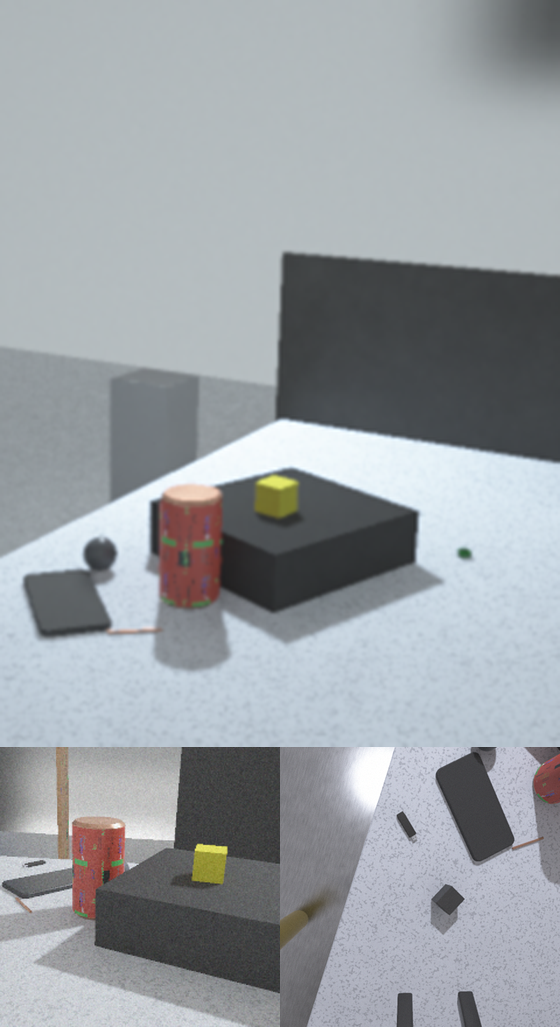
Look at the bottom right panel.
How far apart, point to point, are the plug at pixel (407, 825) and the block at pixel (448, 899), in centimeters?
12.3 cm.
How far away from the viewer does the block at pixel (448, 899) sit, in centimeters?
36.8 cm.
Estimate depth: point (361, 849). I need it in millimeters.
1206 mm.
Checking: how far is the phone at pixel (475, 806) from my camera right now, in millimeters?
387 mm.
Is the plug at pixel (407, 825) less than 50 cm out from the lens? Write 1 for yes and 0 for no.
1
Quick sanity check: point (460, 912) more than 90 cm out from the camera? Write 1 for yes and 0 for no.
0
